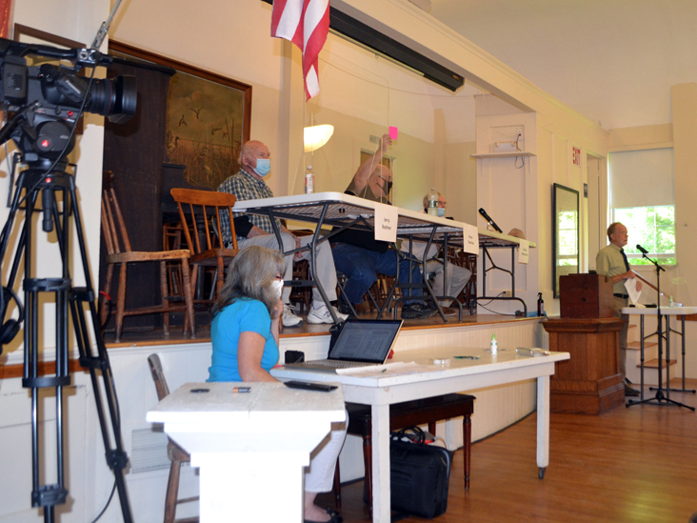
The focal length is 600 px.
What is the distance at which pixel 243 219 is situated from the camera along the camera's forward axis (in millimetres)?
3621

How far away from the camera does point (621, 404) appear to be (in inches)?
216

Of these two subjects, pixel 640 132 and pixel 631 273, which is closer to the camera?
pixel 631 273

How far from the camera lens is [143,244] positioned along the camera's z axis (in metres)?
3.23

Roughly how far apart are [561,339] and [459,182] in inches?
193

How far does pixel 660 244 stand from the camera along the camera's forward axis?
323 inches

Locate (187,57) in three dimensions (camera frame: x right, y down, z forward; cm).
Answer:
(-160, -201, 594)

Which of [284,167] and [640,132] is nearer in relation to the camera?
[284,167]

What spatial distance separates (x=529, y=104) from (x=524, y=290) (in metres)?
1.97

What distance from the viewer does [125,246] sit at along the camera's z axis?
292 centimetres

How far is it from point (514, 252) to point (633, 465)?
314 centimetres

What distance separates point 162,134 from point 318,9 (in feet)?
3.61

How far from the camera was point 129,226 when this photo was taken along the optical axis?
3.19m

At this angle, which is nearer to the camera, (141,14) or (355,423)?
(355,423)

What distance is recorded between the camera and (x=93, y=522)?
213 cm

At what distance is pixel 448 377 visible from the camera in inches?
92.0

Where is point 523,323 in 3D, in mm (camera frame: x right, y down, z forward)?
(1492, 529, 5185)

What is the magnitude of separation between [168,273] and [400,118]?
5.73 meters

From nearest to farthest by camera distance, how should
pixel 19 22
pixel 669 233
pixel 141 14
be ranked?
pixel 19 22, pixel 141 14, pixel 669 233

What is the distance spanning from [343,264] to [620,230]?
11.4 ft

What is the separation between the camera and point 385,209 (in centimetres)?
329

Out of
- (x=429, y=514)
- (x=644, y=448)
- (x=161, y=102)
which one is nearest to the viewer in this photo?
(x=429, y=514)

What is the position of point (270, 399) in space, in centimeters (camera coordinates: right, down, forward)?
(-17, 30, 130)
